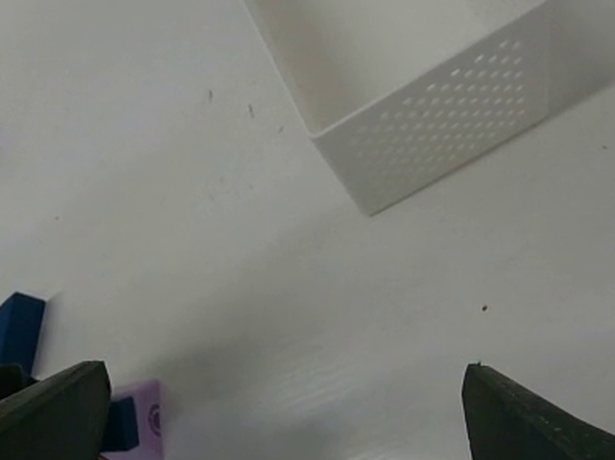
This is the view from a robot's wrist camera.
Question: Would someone who claims the white perforated tray at [452, 120] lies right of the image centre be mistaken?
[A] no [B] yes
Answer: [A]

Question: Stitching this image onto the left end of a panorama, would the lavender block at [141, 422] sit nearer the stitch line than the far edge?
[A] no [B] yes
Answer: [A]

